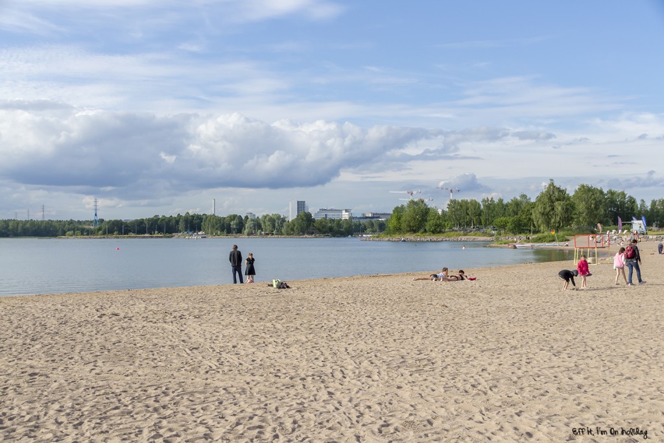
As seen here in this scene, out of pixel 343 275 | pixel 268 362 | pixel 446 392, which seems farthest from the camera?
pixel 343 275

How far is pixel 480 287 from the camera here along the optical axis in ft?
72.9

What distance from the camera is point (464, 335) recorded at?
39.9ft

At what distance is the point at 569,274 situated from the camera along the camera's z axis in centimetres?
2042

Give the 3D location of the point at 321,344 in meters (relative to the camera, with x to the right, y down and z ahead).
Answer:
(-0.20, 2.39, 11.61)

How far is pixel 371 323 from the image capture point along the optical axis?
14.0 m

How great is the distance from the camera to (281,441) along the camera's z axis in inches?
256

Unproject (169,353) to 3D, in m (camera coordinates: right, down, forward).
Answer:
(-2.93, 2.37, 10.73)

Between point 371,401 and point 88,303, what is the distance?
40.7 ft

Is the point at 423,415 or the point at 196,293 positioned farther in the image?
the point at 196,293

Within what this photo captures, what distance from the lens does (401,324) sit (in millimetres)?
13602

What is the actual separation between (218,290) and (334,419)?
1561cm

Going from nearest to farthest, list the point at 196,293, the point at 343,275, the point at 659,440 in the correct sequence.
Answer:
the point at 659,440, the point at 196,293, the point at 343,275

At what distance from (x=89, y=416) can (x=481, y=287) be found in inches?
665

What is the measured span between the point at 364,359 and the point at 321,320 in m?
4.23

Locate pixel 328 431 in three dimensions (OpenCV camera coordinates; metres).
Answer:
(-0.04, 2.40, 6.79)

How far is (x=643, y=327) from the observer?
12.9m

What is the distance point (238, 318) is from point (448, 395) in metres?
7.57

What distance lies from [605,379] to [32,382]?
8.35 m

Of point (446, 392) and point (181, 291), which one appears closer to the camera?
point (446, 392)

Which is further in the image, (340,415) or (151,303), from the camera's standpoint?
(151,303)

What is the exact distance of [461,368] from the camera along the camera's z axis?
951 centimetres

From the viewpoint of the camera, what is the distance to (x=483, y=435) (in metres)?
6.61
